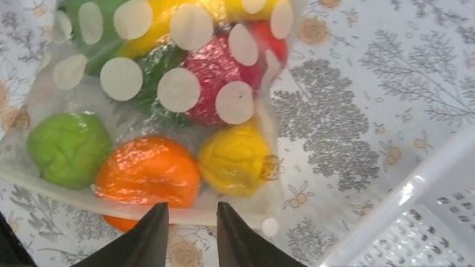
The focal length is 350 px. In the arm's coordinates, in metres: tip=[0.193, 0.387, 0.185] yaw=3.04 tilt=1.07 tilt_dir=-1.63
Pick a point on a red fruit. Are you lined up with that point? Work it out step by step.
Red fruit: at (212, 72)
Spot straight below the gripper: (205, 221)
Gap right in the image ~ 0.008 m
Gap up in the image ~ 0.098 m
Image right, in the arm's axes = (cos(yaw), sin(yaw)) = (cos(3.04), sin(3.04)) = (-0.995, 0.101)
Image up, in the arm's axes = (-sin(yaw), cos(yaw)) = (-0.101, -0.995)
Move = gap right * image right + gap up * image up = 0.008 * (-0.995, 0.101) + 0.098 * (-0.101, -0.995) = (-0.018, -0.097) m
Goal = tip + move = (0.193, 0.387) + (-0.018, -0.097) = (0.175, 0.290) m
Length of the move = sqrt((-0.018)**2 + (-0.097)**2) = 0.099 m
Lined up (within 0.02 m)? 0.099 >= 0.02, so no
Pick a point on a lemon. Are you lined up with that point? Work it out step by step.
Lemon: at (234, 159)
Spot straight below the gripper: (205, 221)
Gap right in the image ~ 0.022 m
Gap up in the image ~ 0.046 m
Image right, in the arm's axes = (cos(yaw), sin(yaw)) = (cos(3.04), sin(3.04)) = (-0.995, 0.101)
Image up, in the arm's axes = (-sin(yaw), cos(yaw)) = (-0.101, -0.995)
Move = gap right * image right + gap up * image up = 0.022 * (-0.995, 0.101) + 0.046 * (-0.101, -0.995) = (-0.027, -0.044) m
Goal = tip + move = (0.193, 0.387) + (-0.027, -0.044) = (0.166, 0.343) m
Length of the move = sqrt((-0.027)**2 + (-0.044)**2) = 0.052 m
Lined up (within 0.02 m)? 0.052 >= 0.02, so no
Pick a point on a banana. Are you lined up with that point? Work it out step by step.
Banana: at (204, 3)
Spot straight below the gripper: (205, 221)
Gap right in the image ~ 0.004 m
Gap up in the image ~ 0.140 m
Image right, in the arm's axes = (cos(yaw), sin(yaw)) = (cos(3.04), sin(3.04)) = (-0.995, 0.101)
Image up, in the arm's axes = (-sin(yaw), cos(yaw)) = (-0.101, -0.995)
Move = gap right * image right + gap up * image up = 0.004 * (-0.995, 0.101) + 0.140 * (-0.101, -0.995) = (-0.018, -0.139) m
Goal = tip + move = (0.193, 0.387) + (-0.018, -0.139) = (0.175, 0.248) m
Length of the move = sqrt((-0.018)**2 + (-0.139)**2) = 0.140 m
Lined up (within 0.02 m)? 0.140 >= 0.02, so no
